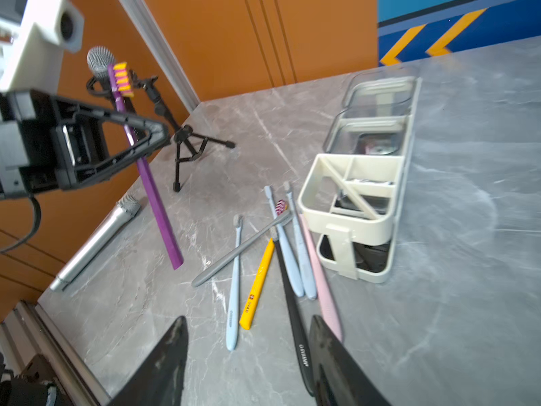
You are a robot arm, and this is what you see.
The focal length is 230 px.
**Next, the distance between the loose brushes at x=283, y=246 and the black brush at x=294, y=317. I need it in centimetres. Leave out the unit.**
8.8

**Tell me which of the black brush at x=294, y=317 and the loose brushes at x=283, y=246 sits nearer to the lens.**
black brush

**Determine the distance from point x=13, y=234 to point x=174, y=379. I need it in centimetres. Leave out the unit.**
67.0

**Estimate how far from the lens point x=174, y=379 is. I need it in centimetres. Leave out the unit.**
7.7

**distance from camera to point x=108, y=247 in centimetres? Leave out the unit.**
48.4

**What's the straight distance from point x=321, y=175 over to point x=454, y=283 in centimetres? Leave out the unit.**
16.4

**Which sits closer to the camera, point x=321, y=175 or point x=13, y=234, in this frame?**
point x=321, y=175

